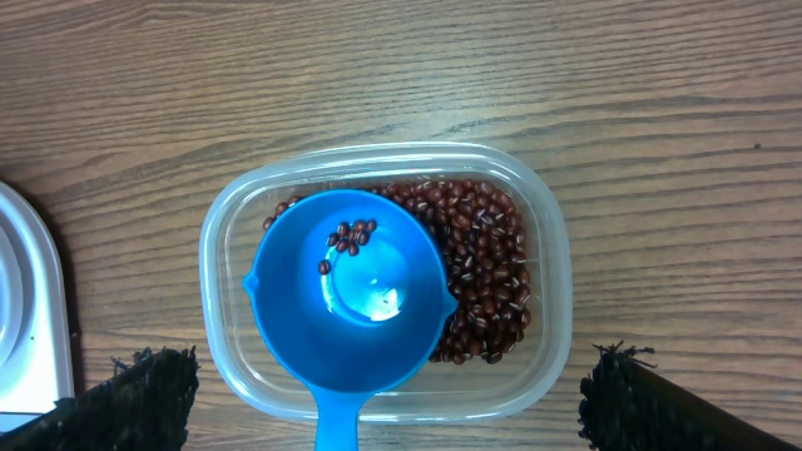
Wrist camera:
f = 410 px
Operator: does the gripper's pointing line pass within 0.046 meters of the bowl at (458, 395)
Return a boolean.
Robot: false
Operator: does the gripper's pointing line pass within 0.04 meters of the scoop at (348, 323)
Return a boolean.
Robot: false
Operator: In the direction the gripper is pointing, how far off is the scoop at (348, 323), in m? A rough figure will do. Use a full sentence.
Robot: For the fingertips to be even with the scoop at (348, 323), the arm must advance 0.10 meters.
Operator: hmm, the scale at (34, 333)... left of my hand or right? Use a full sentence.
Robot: To reach the scale at (34, 333), the hand has to go left.
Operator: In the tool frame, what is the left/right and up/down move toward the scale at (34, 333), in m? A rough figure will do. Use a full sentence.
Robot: In the tool frame, pointing the fingers straight at the scale at (34, 333) calls for a shift of 0.23 meters left and 0.10 meters down.
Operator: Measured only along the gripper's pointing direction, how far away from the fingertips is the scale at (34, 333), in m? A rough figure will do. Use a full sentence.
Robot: Measured along the approach axis, the fingertips are short of the scale at (34, 333) by 0.13 meters.
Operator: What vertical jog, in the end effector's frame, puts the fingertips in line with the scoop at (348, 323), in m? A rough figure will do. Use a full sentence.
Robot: The up/down move of the end effector in its own frame that lines it up with the scoop at (348, 323) is 0.07 meters down.
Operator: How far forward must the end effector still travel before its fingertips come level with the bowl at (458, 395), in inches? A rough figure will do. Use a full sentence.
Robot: Moving straight along its axis, the tool tip reaches the level of the bowl at (458, 395) after 2 inches.
